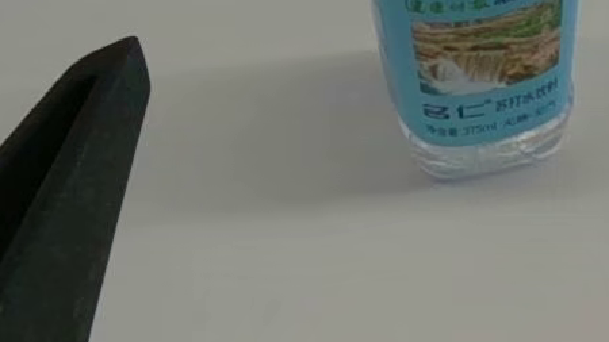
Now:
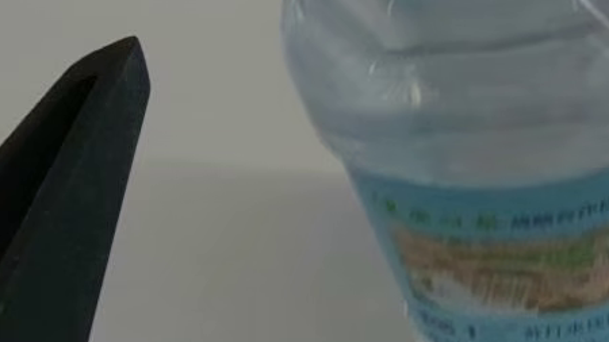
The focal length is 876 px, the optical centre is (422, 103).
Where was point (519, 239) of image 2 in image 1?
[496, 17]
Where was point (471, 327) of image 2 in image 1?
[460, 108]
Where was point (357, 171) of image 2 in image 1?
out of view
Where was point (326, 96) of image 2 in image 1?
out of view
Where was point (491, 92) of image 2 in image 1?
out of view
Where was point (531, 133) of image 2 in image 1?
out of view
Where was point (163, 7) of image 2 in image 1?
out of view
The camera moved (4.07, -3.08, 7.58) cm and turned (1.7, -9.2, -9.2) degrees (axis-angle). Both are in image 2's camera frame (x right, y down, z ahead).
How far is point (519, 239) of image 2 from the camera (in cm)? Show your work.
In image 1: (496, 17)
Lens distortion: small
Corrected for the turn = (496, 17) rotated by (-1.7, 9.2, 9.2) degrees = (651, 66)
Shift in y = 66 - 239 = -173 px
Pixels from centre = 66 - 103 = -37 px
Depth = (focal length * move down - pixels from centre * move ahead) / shift = (876 * (-3.08) - (-37) * 7.58) / (-173) = (-2698.08 - (-280.46)) / (-173) = -2417.62 / (-173) = 14.0 cm
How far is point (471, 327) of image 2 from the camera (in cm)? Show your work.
In image 1: (460, 108)
Lens distortion: small
Corrected for the turn = (460, 108) rotated by (-1.7, 9.2, 9.2) degrees = (599, 152)
Shift in y = 152 - 327 = -175 px
Pixels from centre = 152 - 103 = 49 px
Depth = (focal length * move down - pixels from centre * move ahead) / shift = (876 * (-3.08) - 49 * 7.58) / (-175) = (-2698.08 - 371.42) / (-175) = -3069.5 / (-175) = 17.5 cm
